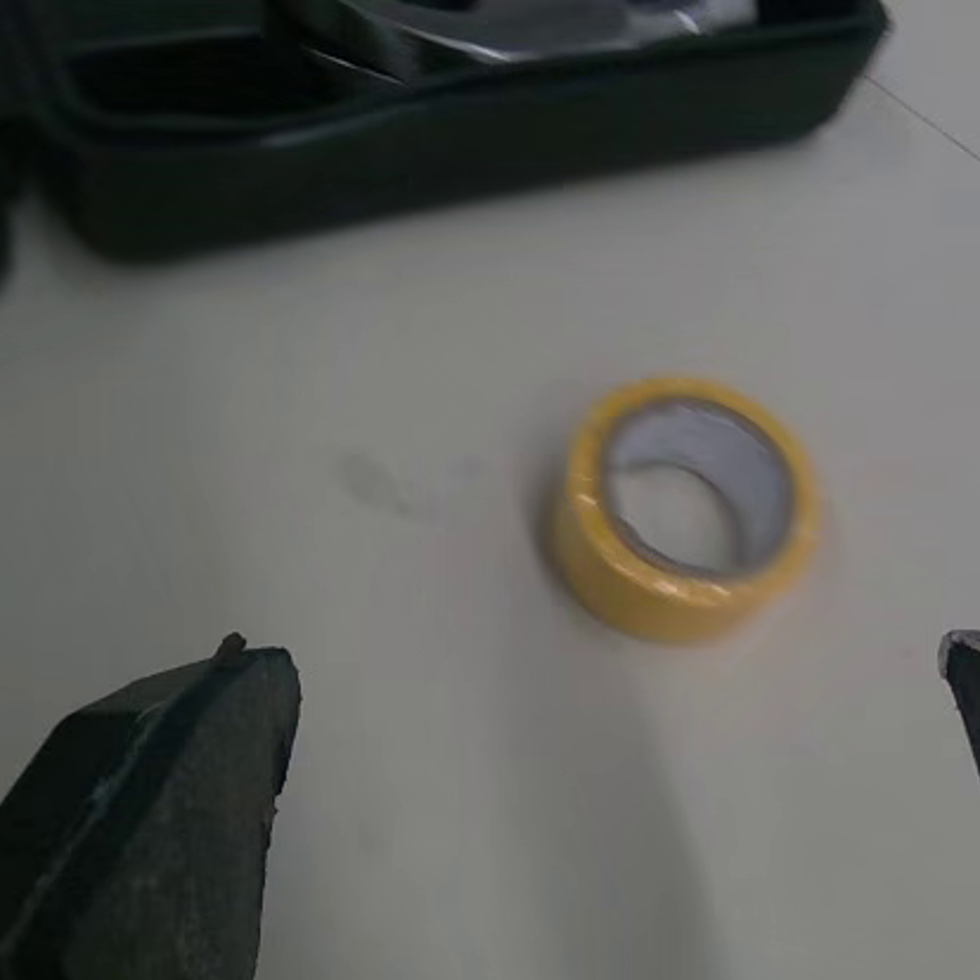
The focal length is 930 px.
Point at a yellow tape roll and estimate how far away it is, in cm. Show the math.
Pixel: (701, 427)
Opposite edges: (657, 638), (720, 385)
Size in pixels = √((720 - 657)² + (638 - 385)²) = 261 px
Real size ≈ 4.8 cm
Distance from the camera = focal length · real size / size in pixels = 930 · 4.8 / 261 = 17.1 cm
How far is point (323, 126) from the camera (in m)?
0.175
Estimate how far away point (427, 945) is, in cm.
12.6
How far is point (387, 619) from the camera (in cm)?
15.0
